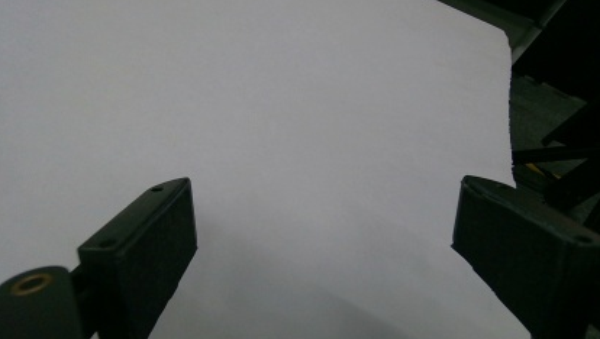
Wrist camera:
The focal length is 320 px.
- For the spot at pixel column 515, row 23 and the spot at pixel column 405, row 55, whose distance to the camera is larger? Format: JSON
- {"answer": "spot at pixel column 515, row 23"}
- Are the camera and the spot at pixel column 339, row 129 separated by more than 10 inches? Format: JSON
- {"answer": false}
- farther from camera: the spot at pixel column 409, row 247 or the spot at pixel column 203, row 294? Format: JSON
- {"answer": "spot at pixel column 409, row 247"}
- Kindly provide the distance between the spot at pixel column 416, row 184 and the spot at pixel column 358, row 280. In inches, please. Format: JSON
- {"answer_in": 2.7}
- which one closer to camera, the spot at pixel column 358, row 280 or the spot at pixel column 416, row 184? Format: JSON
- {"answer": "spot at pixel column 358, row 280"}
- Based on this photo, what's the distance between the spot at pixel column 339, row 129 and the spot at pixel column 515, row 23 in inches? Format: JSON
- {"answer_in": 65.8}
